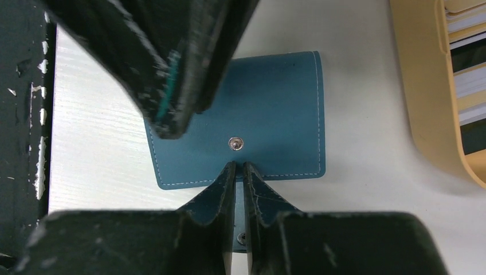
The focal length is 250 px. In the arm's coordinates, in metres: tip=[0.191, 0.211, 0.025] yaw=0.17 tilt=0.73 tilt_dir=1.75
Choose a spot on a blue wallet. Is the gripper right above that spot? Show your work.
Blue wallet: at (265, 111)
Going straight down, the gripper lands at: (239, 158)
Error right in the image ~ 0.016 m
Error up in the image ~ 0.033 m
Image right, in the arm's axes = (cos(yaw), sin(yaw)) = (cos(0.17), sin(0.17)) = (0.986, 0.169)
Image up, in the arm's axes = (-sin(yaw), cos(yaw)) = (-0.169, 0.986)
Move = error right * image right + error up * image up = 0.016 * (0.986, 0.169) + 0.033 * (-0.169, 0.986) = (0.010, 0.035) m
Target = tip + move = (0.191, 0.211) + (0.010, 0.035) = (0.201, 0.246) m
Length of the move = sqrt(0.010**2 + 0.035**2) = 0.036 m
Lined up (within 0.02 m)? 0.036 >= 0.02, so no
